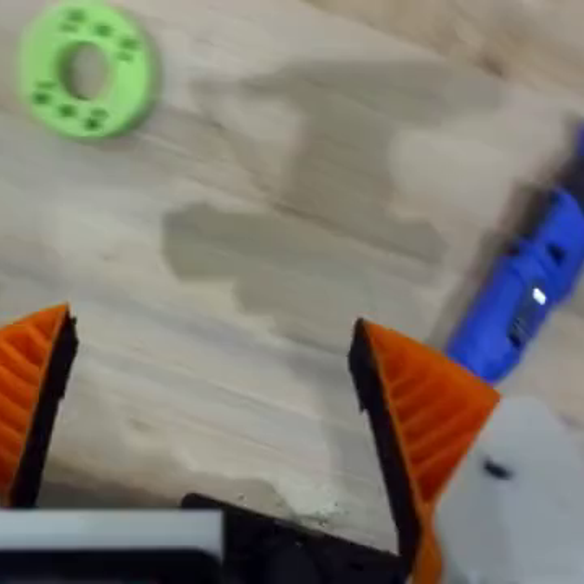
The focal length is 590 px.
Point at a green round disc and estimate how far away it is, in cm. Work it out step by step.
Location: (80, 23)
Endpoints: (20, 68), (154, 68)
Size in pixels = 154 - 20 = 134 px
Physical size ≈ 9.0 cm
Depth = focal length · physical size / size in pixels = 590 · 9.0 / 134 = 39.6 cm
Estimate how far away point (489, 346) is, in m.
0.414
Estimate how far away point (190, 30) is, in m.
0.404
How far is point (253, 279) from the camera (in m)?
0.450
